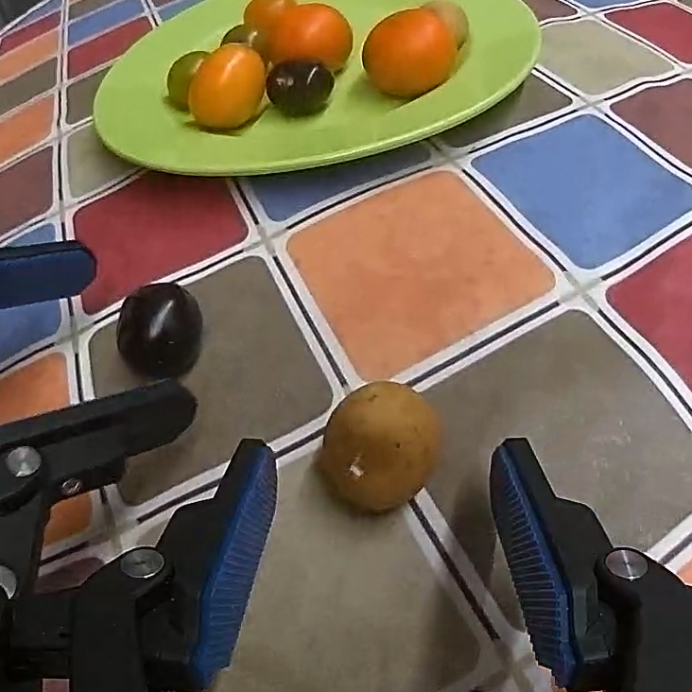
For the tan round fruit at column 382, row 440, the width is 0.025 meters.
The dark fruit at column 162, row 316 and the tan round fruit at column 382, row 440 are 0.073 meters apart.
